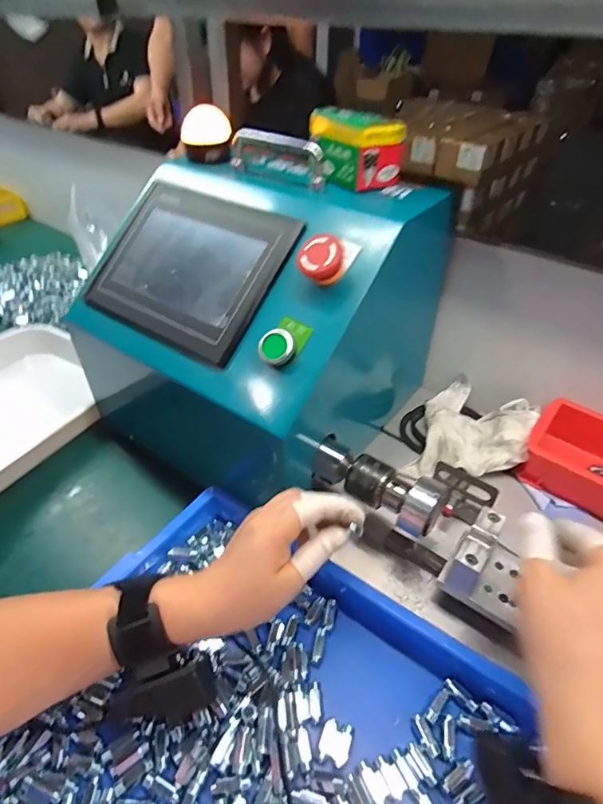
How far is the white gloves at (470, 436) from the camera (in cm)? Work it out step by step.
Edge pixels: (404, 472), (538, 409)
Actual size: about 16.8 cm
Apparent size = sqrt((538 - 404)^2 + (472 - 409)^2) = 148 px
Focal length: about 470 px
Depth = focal length * actual size / apparent size = 470 * 16.8 / 148 = 53.4 cm
